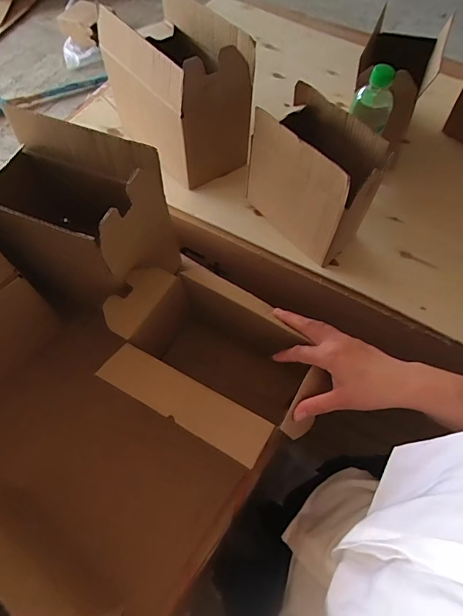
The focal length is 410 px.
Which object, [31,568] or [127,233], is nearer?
[31,568]

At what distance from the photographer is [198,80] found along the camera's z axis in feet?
2.032

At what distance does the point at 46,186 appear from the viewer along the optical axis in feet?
2.137

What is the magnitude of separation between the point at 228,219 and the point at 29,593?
1.908 feet

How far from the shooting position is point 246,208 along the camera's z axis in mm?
746

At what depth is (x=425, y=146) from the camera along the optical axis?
822 mm

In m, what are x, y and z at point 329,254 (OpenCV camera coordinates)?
(0.155, -0.084, 0.650)

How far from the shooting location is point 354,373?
40.7cm

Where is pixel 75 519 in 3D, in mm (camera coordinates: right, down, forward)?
(-198, 270, 520)

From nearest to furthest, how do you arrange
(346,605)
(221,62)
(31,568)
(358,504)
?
(346,605) < (31,568) < (358,504) < (221,62)

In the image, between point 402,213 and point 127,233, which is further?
point 402,213

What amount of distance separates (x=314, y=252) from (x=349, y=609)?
19.23 inches

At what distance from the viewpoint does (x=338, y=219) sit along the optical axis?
0.580 meters

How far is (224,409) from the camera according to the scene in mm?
418

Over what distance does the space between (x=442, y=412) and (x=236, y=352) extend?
0.872ft

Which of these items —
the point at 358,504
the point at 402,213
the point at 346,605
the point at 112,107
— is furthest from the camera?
the point at 112,107

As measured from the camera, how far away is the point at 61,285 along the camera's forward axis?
602 mm

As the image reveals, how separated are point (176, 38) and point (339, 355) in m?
0.606

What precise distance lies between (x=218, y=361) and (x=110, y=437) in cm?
18.0

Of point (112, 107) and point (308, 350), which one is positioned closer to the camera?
point (308, 350)

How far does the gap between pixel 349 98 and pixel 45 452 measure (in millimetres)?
902

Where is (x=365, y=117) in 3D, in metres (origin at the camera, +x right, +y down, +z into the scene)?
(0.218, -0.311, 0.667)

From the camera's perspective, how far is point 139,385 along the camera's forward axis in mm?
420
